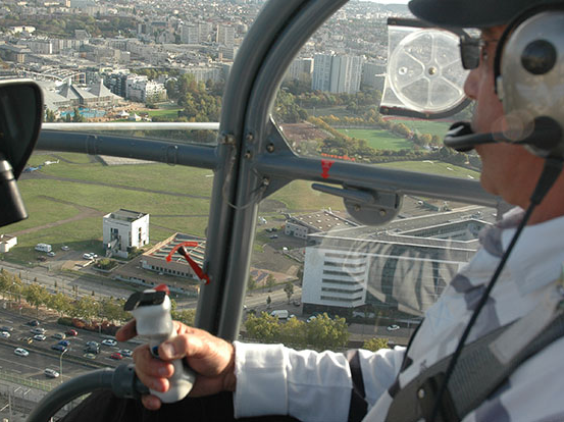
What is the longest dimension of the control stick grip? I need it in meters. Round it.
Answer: It comes to about 0.14 metres.
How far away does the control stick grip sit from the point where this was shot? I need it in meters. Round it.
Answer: Roughly 1.08 metres from the viewpoint.
